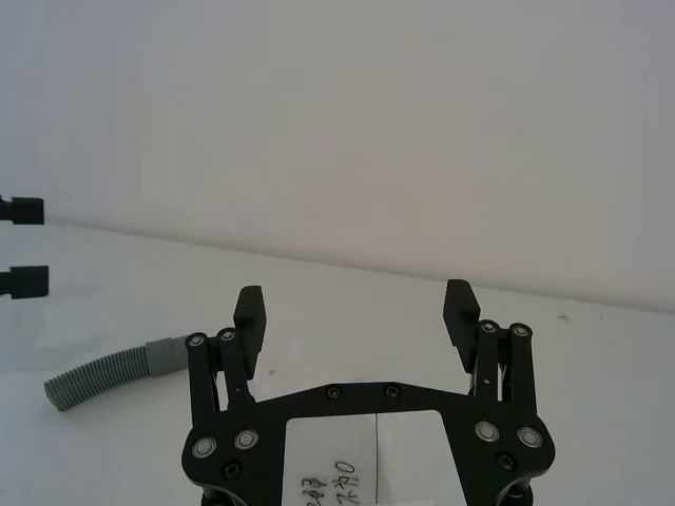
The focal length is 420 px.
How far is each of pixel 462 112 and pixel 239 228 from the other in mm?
278

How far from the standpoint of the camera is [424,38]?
35.6 cm

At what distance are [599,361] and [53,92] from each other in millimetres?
609

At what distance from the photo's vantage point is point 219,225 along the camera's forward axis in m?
0.499

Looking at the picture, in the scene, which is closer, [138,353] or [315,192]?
[138,353]

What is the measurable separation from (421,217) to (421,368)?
0.169 meters

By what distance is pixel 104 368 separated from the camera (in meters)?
0.309

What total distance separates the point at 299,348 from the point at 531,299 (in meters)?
0.249

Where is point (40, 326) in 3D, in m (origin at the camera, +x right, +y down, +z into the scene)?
(-0.267, 0.065, 0.366)

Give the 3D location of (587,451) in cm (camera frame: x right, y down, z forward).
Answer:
(17.5, 14.1, 29.0)

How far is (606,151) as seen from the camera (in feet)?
1.240

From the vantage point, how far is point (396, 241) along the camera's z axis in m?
0.465

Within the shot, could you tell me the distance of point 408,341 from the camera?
0.374m

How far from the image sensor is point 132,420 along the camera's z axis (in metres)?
0.293

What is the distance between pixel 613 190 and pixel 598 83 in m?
0.106

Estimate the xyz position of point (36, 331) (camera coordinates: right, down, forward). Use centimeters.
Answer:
(-26.6, 6.9, 35.9)

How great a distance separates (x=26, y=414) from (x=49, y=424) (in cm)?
2.1

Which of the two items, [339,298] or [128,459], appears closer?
[128,459]

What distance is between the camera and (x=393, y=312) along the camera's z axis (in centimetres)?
40.8

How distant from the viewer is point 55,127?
466 mm
